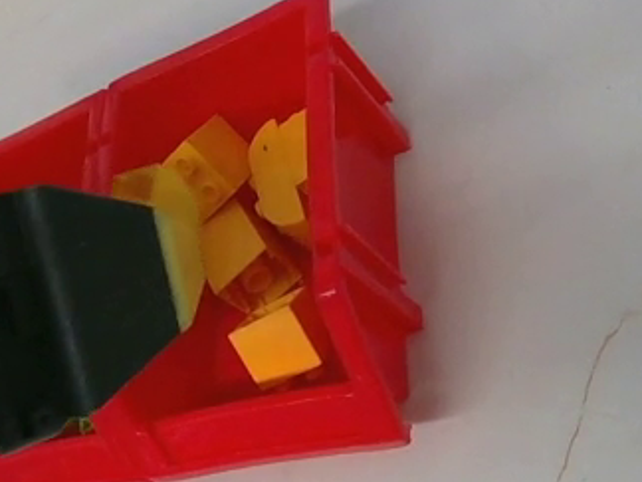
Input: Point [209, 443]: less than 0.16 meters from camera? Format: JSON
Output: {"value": false}
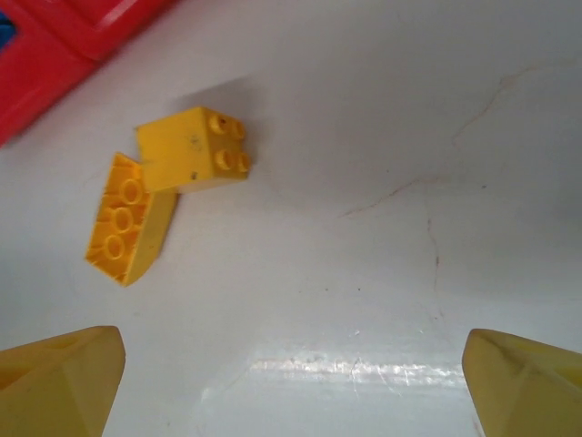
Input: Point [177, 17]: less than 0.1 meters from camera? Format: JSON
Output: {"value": false}
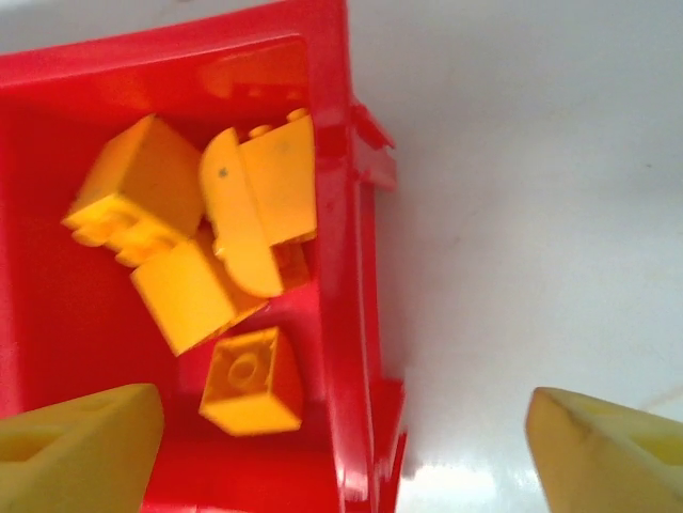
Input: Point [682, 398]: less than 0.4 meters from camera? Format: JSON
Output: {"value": true}
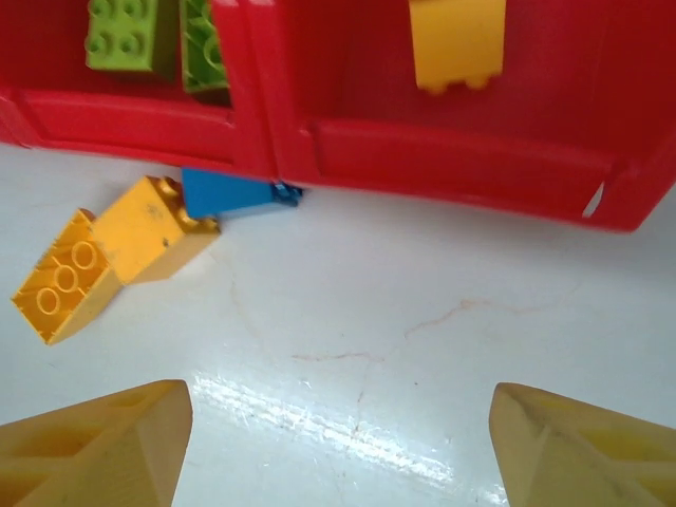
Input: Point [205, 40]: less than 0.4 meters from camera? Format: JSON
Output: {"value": true}
